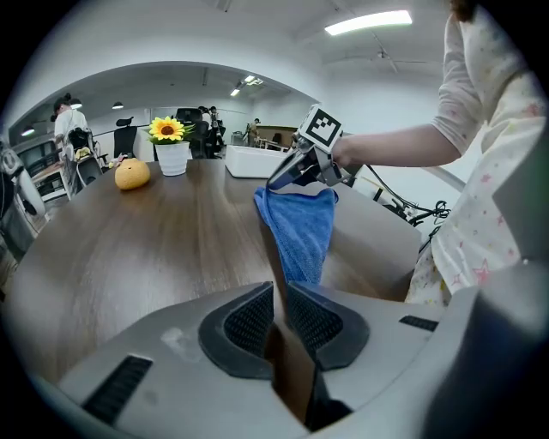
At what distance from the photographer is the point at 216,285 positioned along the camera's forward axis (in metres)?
0.12

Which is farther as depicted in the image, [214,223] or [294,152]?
[294,152]

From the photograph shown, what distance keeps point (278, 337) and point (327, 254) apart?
0.449 feet

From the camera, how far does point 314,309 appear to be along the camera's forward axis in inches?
2.86

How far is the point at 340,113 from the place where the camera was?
2310 mm

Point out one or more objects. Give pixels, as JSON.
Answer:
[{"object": "towel", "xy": [300, 231]}]

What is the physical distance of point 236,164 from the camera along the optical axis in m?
0.38

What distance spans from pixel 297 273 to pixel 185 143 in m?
0.44

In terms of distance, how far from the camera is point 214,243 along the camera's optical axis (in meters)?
0.17

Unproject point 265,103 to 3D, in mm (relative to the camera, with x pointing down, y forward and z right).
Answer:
(-4861, 4334, -493)

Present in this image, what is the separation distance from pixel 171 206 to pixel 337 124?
1.133 ft

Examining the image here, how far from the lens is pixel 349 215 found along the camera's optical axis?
0.34m

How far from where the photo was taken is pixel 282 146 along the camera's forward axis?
141.64 inches

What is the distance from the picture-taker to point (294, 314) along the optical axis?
0.10m

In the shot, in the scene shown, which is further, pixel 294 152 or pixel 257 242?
pixel 294 152

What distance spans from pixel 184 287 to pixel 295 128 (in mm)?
4476

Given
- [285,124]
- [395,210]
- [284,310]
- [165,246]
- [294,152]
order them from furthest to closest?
[285,124], [395,210], [294,152], [165,246], [284,310]

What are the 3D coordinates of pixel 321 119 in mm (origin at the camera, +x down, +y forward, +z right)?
(-172, 184, 75)
